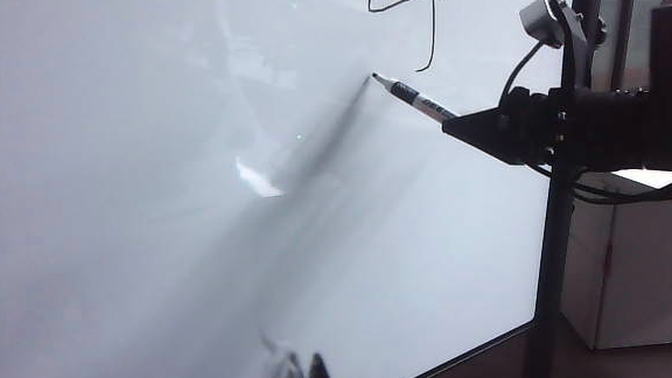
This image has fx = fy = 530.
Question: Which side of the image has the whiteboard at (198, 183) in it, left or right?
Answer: Left.

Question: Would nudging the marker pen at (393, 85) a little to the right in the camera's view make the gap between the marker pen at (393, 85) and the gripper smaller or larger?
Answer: Larger.

